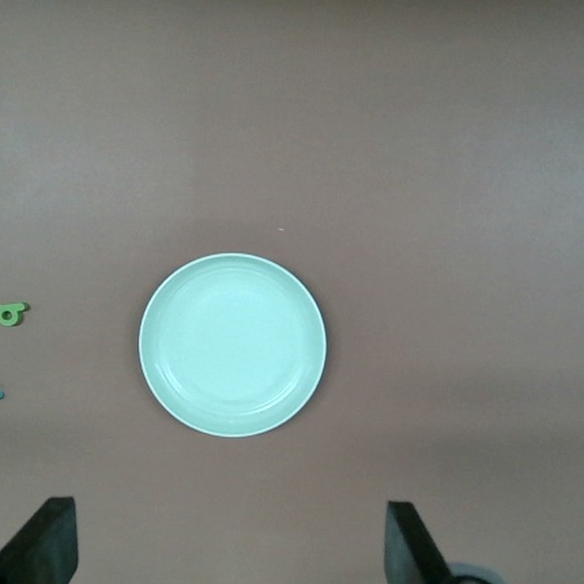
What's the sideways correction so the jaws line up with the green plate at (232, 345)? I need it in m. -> Estimate: 0.027 m to the left.
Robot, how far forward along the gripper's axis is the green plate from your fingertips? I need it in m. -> Close to 0.417 m.
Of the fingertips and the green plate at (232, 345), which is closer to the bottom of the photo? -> The fingertips are nearer the bottom of the photo than the green plate at (232, 345).
